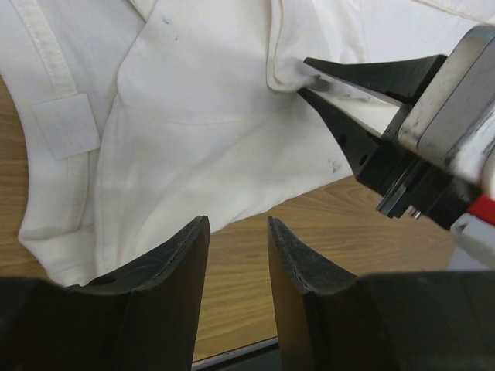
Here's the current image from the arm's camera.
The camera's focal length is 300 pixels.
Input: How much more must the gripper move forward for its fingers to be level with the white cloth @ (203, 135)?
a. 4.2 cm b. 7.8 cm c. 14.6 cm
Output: b
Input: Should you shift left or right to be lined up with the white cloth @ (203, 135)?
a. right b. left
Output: b
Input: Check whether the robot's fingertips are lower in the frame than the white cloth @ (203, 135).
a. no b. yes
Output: b
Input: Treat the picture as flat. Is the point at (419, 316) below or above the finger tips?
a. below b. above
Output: a
